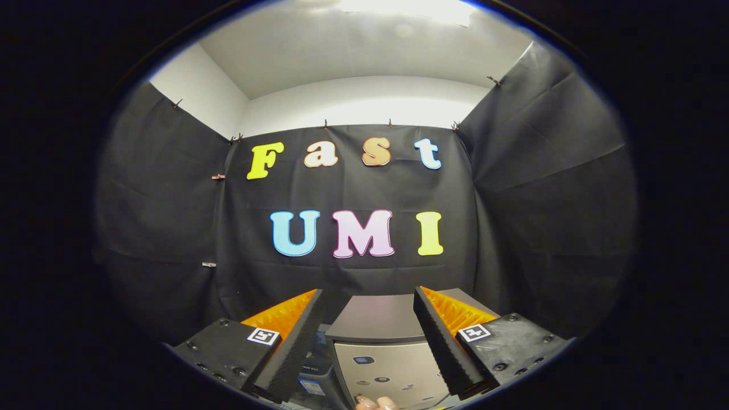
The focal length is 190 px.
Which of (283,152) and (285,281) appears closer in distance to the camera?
(285,281)

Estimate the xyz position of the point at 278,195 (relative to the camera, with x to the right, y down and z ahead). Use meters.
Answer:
(-0.606, -0.132, 1.143)

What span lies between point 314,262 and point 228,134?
1.972 meters

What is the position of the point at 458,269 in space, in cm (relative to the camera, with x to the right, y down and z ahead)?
(56.1, 40.8, 103.6)

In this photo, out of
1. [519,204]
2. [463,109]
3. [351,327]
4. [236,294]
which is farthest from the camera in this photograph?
[463,109]

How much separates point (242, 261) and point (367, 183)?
1.040 metres

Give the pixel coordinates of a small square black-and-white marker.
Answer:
(263, 336)

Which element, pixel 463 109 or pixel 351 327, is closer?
pixel 351 327

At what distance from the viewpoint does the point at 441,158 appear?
125.8 centimetres

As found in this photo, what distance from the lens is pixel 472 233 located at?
108.9cm

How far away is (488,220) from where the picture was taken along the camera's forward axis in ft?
3.324

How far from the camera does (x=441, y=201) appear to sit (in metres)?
1.167

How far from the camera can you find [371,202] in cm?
116.3

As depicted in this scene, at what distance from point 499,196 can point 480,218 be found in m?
0.243

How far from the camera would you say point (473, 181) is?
45.90 inches

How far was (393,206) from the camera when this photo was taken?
45.62 inches

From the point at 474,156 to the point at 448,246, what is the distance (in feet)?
2.440

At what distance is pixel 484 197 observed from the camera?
104.0 cm
